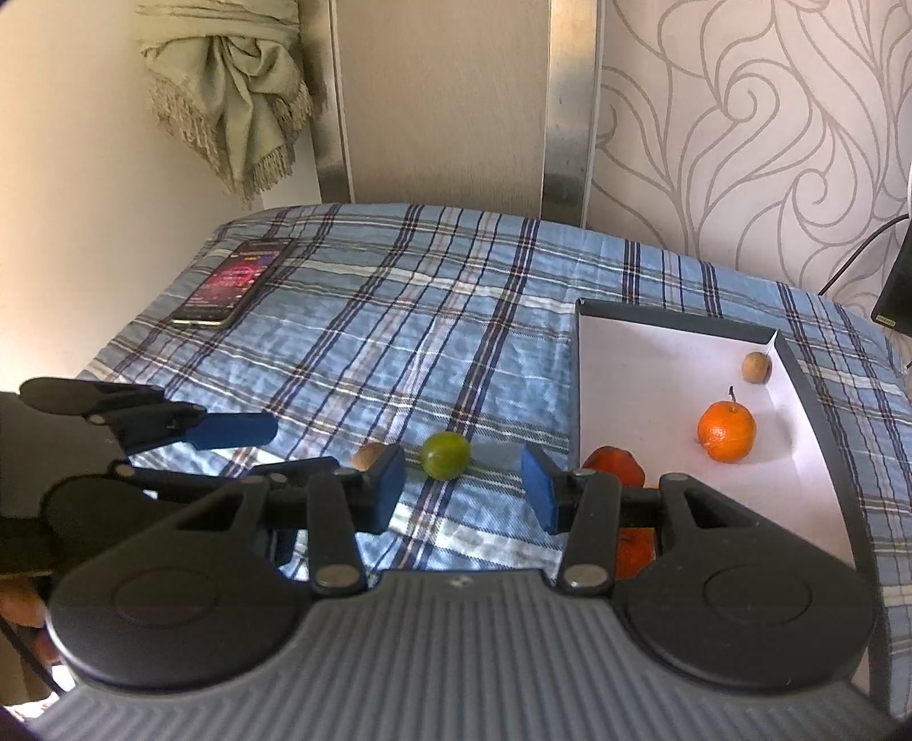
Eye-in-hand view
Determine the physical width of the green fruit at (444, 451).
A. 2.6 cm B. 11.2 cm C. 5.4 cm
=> A.
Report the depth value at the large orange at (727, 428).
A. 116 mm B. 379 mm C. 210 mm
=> C.
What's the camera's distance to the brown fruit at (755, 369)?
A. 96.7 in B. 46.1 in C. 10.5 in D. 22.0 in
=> C.
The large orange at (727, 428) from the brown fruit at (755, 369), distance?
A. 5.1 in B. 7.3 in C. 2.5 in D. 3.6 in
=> D.
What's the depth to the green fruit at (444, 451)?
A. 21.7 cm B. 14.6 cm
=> A.
